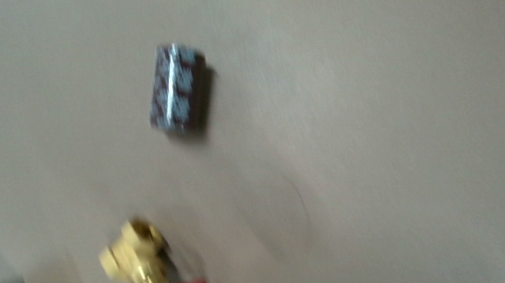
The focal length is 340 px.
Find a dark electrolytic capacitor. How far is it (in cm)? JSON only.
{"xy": [181, 65], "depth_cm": 19.3}
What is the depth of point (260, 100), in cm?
20.5
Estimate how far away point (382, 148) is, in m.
0.185
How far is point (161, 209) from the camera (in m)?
0.225
